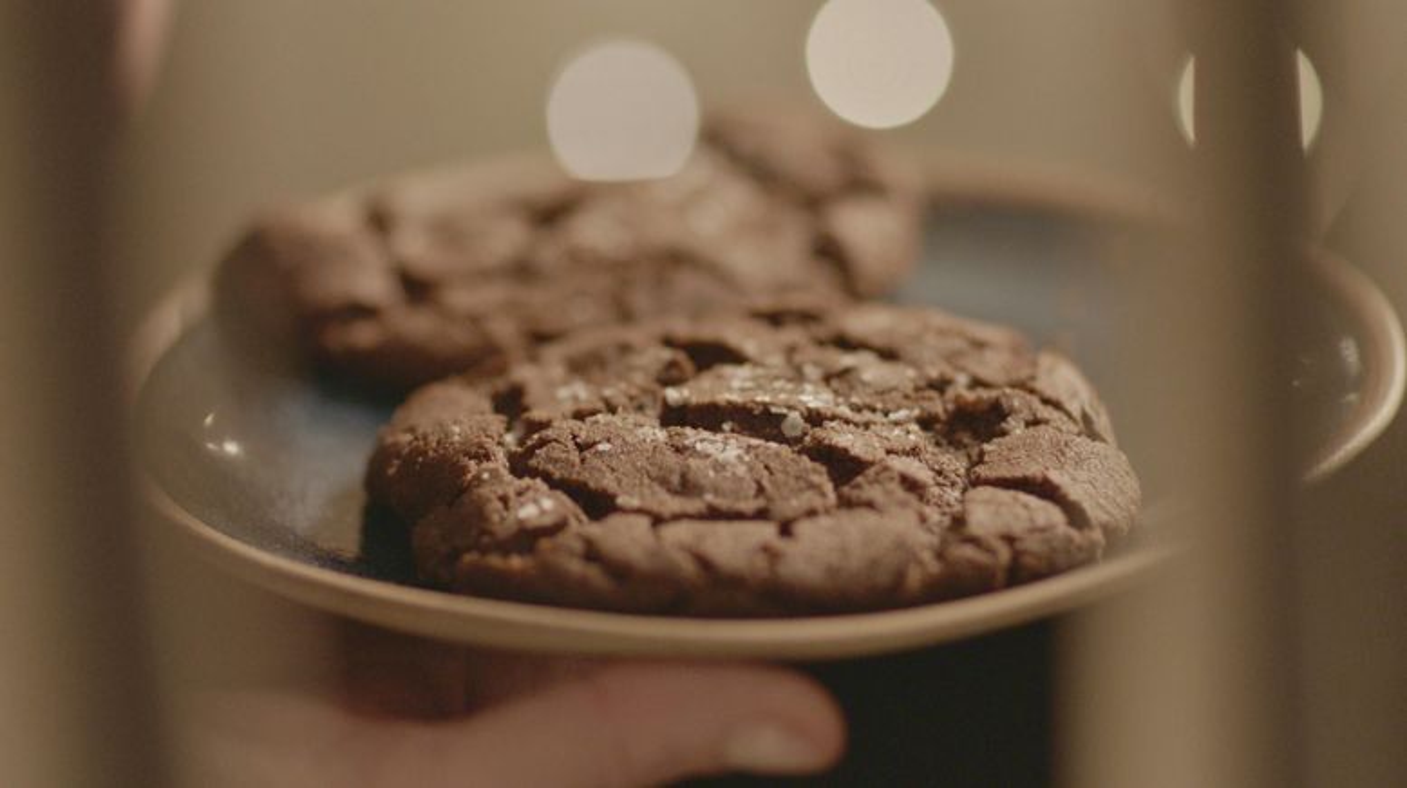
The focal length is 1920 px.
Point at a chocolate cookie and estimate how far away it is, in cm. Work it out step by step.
Position in the image: (758, 467)
Edges: (368, 483), (1122, 456)
Size in pixels = sqrt((1122 - 368)**2 + (483 - 456)**2) = 754 px
Real size ~ 9.7 cm
Depth = focal length * real size / size in pixels = 1920 * 9.7 / 754 = 24.7 cm
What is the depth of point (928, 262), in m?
0.349
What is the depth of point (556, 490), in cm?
24.5
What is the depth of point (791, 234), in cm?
34.7
